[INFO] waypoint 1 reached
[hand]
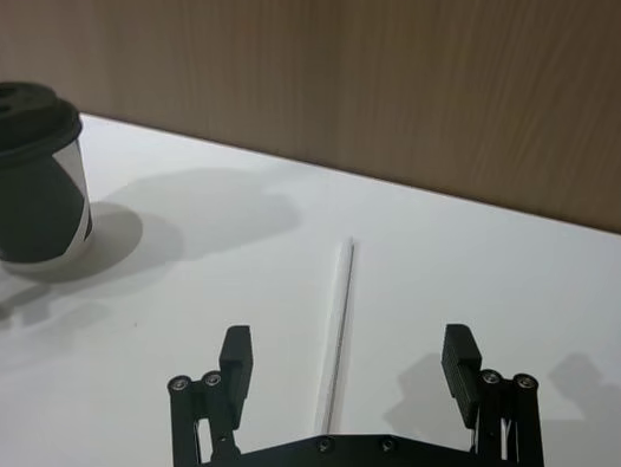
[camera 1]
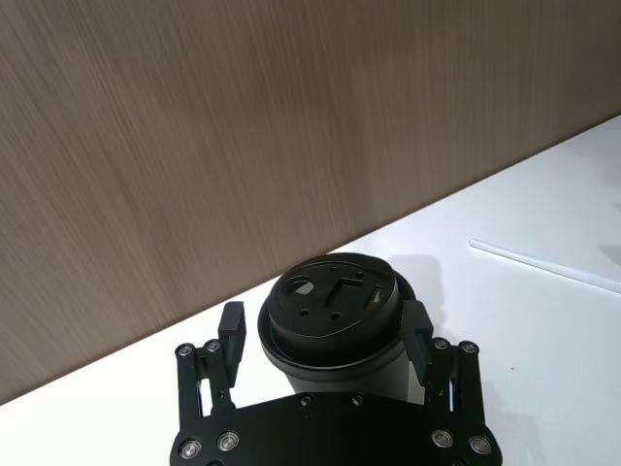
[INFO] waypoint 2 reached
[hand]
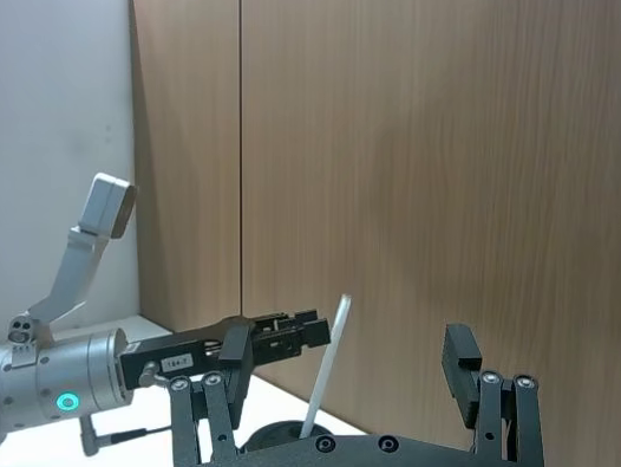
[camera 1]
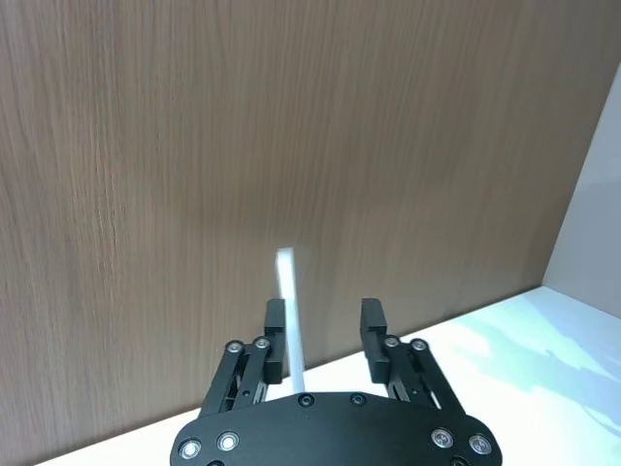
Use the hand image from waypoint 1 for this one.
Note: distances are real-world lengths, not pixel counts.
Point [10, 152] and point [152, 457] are 17.8 cm apart.
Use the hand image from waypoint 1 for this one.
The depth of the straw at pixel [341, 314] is 29.6 cm.
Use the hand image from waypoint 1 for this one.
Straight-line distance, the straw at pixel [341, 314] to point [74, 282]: 17.8 cm.
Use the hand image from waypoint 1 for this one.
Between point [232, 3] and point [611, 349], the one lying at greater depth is point [232, 3].
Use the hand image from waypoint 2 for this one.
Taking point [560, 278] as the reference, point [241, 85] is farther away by 27.8 cm.
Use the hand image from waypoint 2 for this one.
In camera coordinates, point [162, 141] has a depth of 83.8 cm.
